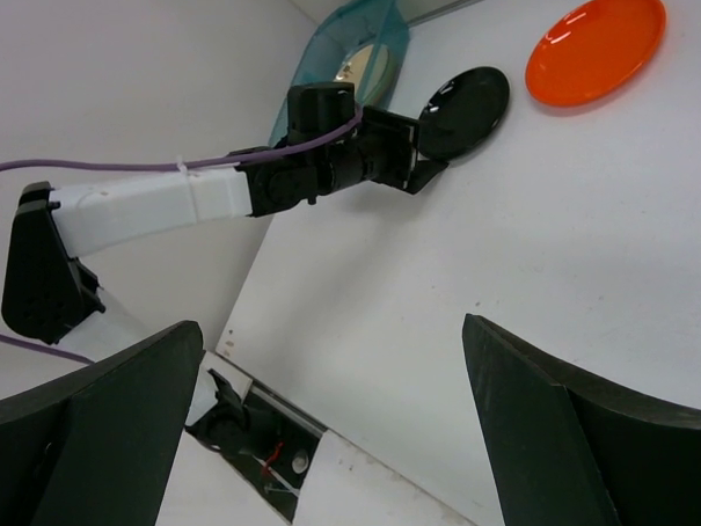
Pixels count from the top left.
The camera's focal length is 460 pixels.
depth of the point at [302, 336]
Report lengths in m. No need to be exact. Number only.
0.71
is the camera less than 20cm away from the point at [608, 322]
nope
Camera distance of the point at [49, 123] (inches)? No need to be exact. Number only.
28
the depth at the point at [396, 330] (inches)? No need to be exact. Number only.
23
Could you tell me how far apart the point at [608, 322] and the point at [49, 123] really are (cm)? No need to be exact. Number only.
82
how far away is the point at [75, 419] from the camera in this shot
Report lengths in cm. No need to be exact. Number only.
8
